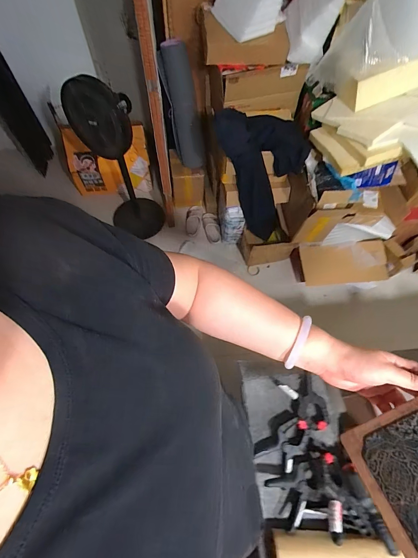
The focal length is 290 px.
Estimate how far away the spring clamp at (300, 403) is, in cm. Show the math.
Edge pixels: (270, 378), (325, 427)
Physical span ~ 20.5 cm
Span in the image = sqrt((325 - 270)**2 + (427 - 378)**2) = 74 px
Distance = focal length * physical span / span in the image = 290 * 20.5 / 74 = 80.3 cm
